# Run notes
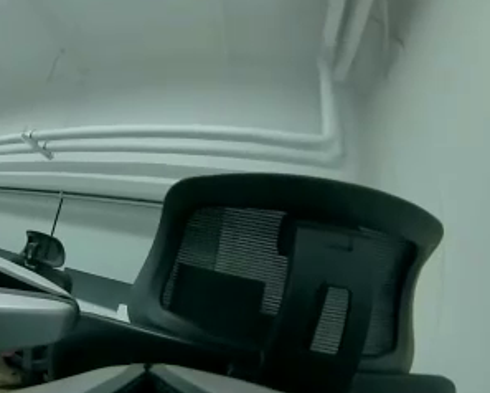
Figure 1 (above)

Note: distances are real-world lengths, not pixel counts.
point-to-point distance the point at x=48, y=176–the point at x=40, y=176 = 0.12 m.
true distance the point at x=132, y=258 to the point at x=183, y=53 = 2.04 m.
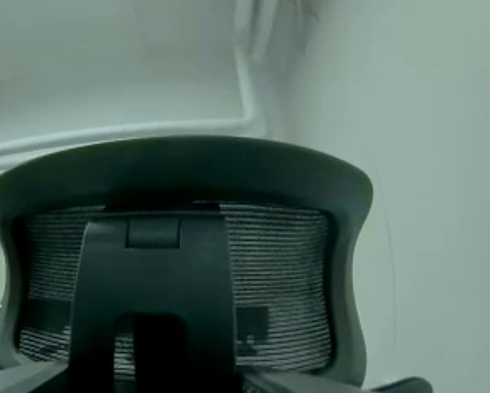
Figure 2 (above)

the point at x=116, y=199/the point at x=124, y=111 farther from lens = The point at x=124, y=111.
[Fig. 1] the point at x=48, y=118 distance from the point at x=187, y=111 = 1.64 m.
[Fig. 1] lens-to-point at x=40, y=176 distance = 2.00 m.
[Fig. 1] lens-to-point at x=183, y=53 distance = 2.33 m.
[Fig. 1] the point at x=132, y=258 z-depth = 2.04 m.
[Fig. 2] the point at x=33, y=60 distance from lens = 1.75 m.
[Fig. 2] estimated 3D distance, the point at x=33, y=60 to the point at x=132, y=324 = 2.90 m.
